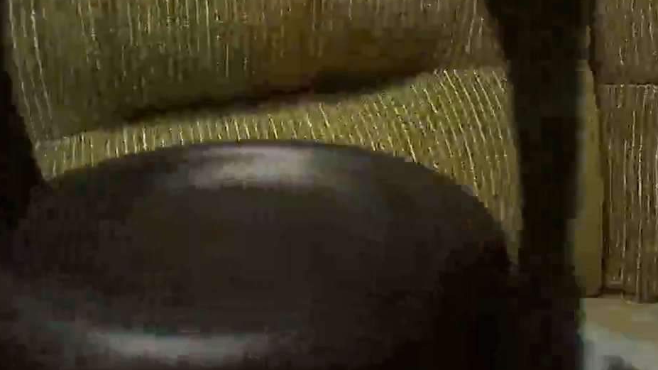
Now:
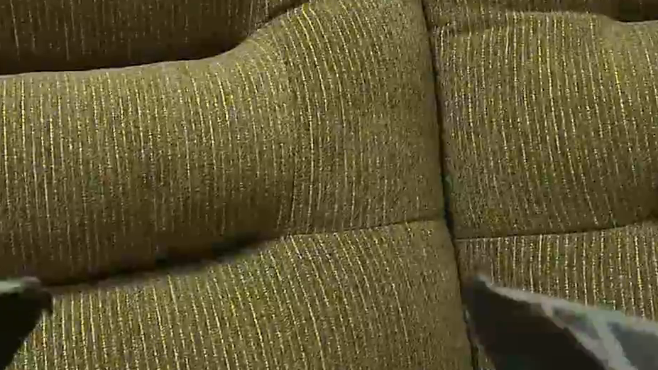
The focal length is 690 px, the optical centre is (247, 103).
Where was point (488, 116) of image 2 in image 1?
out of view
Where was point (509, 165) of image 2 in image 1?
out of view
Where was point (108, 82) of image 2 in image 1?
out of view
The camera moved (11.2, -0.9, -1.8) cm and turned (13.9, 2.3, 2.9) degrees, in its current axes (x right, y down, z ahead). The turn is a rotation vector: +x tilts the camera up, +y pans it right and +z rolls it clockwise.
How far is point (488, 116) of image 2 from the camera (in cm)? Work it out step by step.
In image 1: out of view, so can't triangulate
Estimated depth ≈ 65.3 cm
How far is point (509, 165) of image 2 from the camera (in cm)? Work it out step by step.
In image 1: out of view, so can't triangulate
Estimated depth ≈ 63.4 cm
